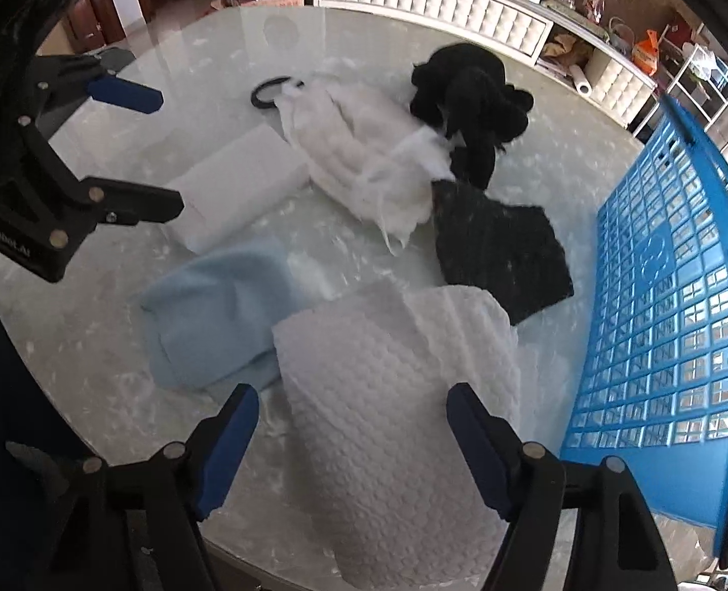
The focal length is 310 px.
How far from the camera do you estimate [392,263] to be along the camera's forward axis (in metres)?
0.160

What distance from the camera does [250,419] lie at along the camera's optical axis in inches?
3.59

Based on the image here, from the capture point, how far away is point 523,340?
0.495 feet

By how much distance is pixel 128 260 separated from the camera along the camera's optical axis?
14.9 cm

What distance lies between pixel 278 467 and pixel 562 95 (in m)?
0.470

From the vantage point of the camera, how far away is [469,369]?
0.103 m

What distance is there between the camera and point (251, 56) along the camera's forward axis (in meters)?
0.239

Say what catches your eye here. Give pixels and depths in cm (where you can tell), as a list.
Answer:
- white padded cloth (366, 147): 17.2 cm
- black cloth (498, 249): 15.4 cm
- flat white folded cloth (233, 188): 17.1 cm
- white waffle cloth (391, 406): 10.5 cm
- light blue cloth (219, 325): 13.6 cm
- blue plastic basket (664, 315)

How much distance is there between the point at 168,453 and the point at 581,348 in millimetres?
204

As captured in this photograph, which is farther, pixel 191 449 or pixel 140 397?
pixel 140 397

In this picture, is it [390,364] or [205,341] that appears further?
[205,341]

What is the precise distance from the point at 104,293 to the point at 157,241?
4.8cm

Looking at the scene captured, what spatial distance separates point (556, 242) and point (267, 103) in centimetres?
22.7

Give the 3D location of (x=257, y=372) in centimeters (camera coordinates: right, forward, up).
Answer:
(-4.9, 13.3, -3.5)

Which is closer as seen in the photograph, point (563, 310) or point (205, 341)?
point (205, 341)

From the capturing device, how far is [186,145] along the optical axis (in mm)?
185

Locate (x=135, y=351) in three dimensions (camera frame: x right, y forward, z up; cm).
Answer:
(-12.2, 13.0, -2.9)

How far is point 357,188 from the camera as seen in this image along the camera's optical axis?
15.9 cm
